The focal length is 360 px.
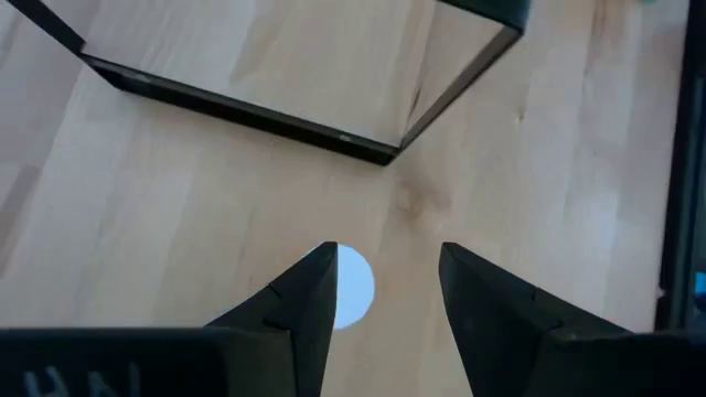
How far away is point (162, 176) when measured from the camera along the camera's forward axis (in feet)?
0.815

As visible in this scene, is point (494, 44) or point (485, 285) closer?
point (485, 285)

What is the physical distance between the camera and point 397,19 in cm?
23.7

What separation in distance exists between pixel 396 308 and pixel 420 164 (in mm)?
109

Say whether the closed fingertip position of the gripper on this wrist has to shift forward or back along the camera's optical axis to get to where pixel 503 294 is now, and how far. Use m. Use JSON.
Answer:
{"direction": "back", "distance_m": 0.038}

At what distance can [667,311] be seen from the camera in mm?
290

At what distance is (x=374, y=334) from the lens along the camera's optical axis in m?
0.256

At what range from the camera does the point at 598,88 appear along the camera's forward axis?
0.306 meters

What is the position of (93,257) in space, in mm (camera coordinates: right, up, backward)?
(-176, -37, -237)

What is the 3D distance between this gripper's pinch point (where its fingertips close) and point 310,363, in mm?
43

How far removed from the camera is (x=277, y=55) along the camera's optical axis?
223 millimetres

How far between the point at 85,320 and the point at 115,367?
0.839 ft

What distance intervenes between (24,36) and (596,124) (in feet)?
1.448

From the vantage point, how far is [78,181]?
0.790ft

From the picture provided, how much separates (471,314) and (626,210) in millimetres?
292

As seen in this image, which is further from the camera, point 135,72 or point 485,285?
point 135,72

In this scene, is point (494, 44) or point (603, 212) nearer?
point (494, 44)

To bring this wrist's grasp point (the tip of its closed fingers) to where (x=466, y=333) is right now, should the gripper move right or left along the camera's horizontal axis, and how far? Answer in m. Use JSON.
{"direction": "right", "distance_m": 0.017}

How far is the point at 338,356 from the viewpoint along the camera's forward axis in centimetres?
25.0

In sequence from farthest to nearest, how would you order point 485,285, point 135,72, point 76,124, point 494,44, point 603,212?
point 603,212, point 76,124, point 135,72, point 494,44, point 485,285

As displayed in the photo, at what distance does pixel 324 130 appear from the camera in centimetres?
22.4

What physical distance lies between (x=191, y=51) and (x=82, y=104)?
9.9 cm

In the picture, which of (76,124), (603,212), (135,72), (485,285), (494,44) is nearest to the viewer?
(485,285)

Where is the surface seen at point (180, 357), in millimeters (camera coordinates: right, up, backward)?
(-18, -16, -36)

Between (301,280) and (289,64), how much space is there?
0.590ft

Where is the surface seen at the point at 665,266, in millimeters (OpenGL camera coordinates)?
(262, -54, -298)

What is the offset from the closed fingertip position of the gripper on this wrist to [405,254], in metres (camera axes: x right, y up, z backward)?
(0.027, -0.020, -0.156)
